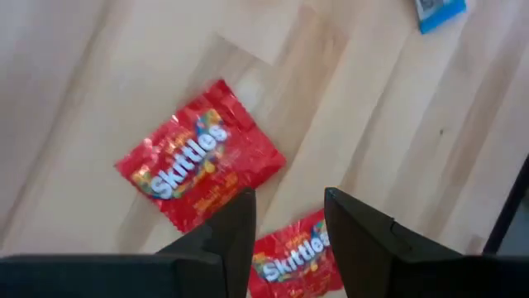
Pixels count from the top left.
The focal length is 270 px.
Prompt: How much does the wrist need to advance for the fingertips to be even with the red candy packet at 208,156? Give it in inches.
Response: 2.3 inches

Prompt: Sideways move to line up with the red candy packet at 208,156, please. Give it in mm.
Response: left: 47 millimeters

